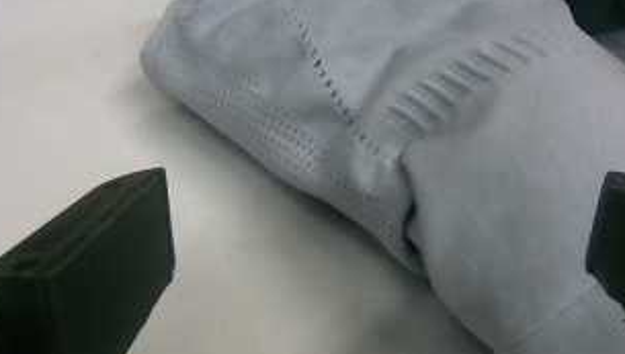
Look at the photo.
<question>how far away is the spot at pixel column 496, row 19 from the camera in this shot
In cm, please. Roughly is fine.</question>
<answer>About 16 centimeters.</answer>
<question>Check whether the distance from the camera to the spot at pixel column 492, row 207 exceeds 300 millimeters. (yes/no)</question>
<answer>No.</answer>
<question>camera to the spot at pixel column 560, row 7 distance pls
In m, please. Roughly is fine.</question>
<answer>About 0.17 meters.</answer>
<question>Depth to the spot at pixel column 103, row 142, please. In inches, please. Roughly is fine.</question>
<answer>About 8 inches.</answer>
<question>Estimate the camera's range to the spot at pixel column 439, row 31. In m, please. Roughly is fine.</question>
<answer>About 0.17 meters.</answer>
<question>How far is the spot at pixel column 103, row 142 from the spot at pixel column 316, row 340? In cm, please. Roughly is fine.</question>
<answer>About 13 centimeters.</answer>
